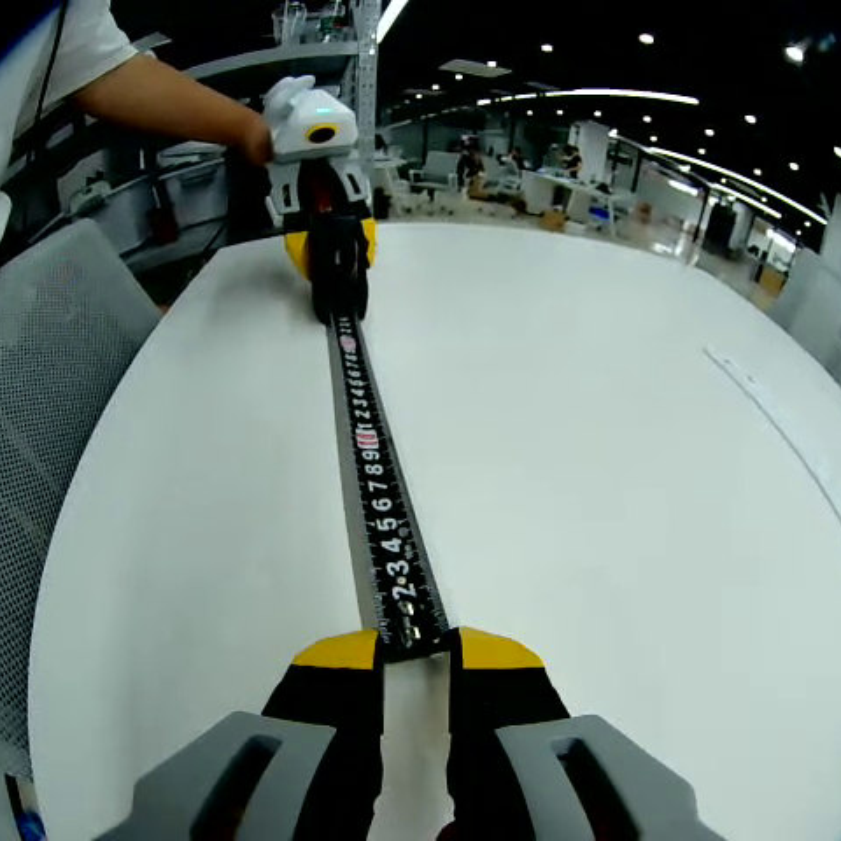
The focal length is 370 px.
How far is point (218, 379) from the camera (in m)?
0.24
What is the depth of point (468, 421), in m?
0.20
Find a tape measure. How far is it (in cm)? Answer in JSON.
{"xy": [410, 621], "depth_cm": 11.5}
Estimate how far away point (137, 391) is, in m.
0.22
